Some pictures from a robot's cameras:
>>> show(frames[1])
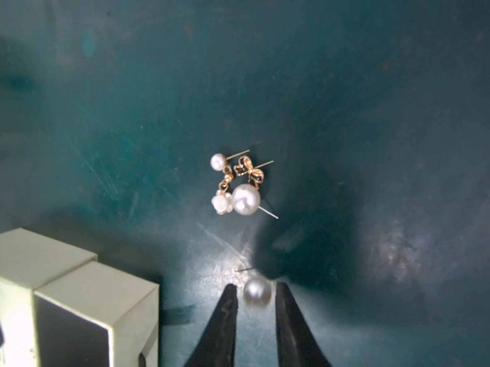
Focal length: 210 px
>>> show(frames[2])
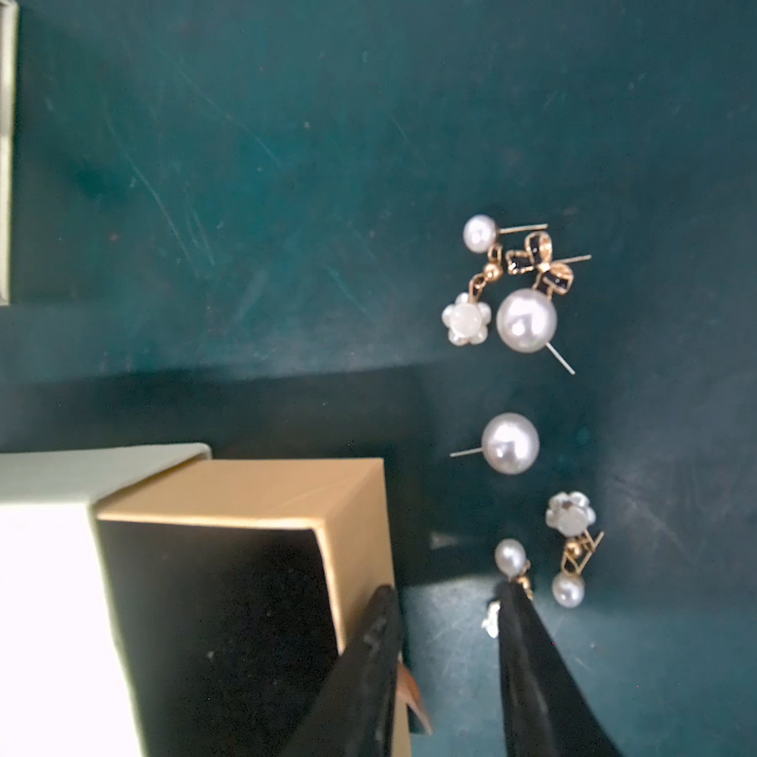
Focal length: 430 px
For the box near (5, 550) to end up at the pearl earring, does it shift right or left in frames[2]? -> right
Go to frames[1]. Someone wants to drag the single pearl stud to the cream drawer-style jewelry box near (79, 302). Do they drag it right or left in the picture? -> left
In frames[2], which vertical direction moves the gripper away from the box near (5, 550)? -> down
